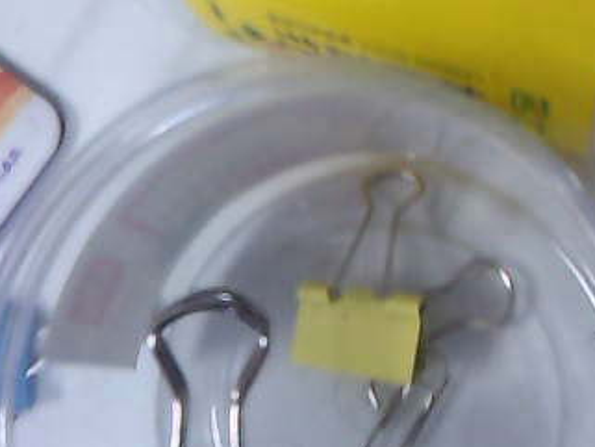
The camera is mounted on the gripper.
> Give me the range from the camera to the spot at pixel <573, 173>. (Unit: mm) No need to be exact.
Somewhere near 165 mm.
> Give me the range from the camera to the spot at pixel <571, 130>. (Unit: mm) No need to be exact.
Somewhere near 145 mm.
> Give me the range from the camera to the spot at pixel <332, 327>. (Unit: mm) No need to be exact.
Somewhere near 170 mm.
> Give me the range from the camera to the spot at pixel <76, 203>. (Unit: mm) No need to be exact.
Somewhere near 205 mm.
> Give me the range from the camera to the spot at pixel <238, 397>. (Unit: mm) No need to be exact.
Somewhere near 181 mm.
